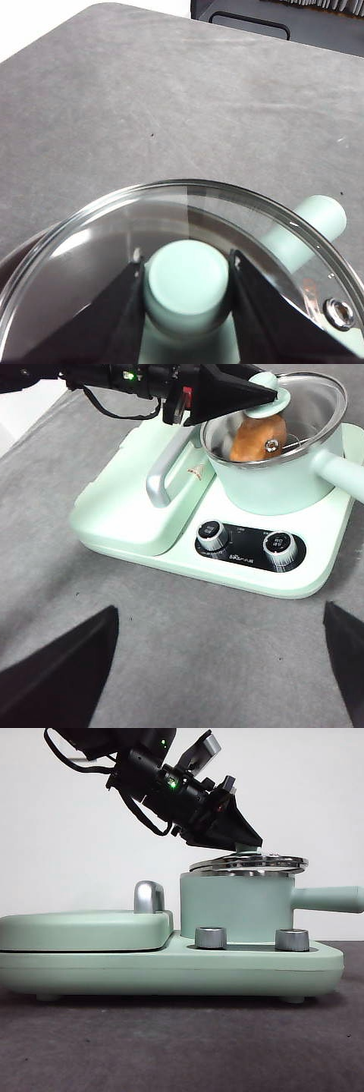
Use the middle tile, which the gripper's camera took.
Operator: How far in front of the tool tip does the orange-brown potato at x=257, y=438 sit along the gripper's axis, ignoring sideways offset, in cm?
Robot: Estimated 30.5 centimetres.
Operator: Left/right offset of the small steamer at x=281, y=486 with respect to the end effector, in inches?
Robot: 2.5 inches right to line up with the small steamer at x=281, y=486.
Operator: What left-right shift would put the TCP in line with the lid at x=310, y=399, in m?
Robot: Something like 0.099 metres right.
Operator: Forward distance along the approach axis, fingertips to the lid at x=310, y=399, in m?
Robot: I'd say 0.337 metres.
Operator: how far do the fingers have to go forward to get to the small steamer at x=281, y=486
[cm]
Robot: I'd say 27.9 centimetres.
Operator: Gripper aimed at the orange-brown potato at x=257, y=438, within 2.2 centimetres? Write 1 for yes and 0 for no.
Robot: 0
